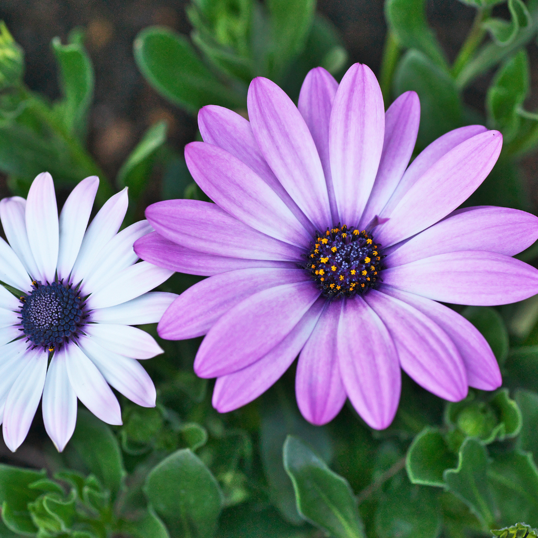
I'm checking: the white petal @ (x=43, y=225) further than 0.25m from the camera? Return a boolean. false
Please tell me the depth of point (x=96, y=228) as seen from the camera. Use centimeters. About 13.9cm from the camera.
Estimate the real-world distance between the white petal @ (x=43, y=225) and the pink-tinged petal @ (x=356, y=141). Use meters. Estimated: 0.053m.
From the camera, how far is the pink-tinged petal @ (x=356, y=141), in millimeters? Maybe 137mm.
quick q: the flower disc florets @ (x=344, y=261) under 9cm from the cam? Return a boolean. false
